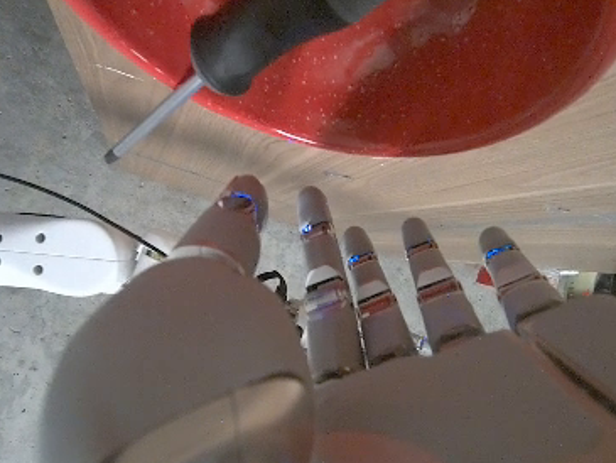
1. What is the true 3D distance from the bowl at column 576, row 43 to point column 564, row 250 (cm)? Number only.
49.2
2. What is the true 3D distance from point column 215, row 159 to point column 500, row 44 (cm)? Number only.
42.4
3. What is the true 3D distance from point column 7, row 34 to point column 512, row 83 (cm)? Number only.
93.7
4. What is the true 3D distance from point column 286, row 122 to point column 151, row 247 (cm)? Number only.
21.6
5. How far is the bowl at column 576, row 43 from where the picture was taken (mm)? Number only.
99
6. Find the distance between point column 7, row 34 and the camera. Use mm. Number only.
743
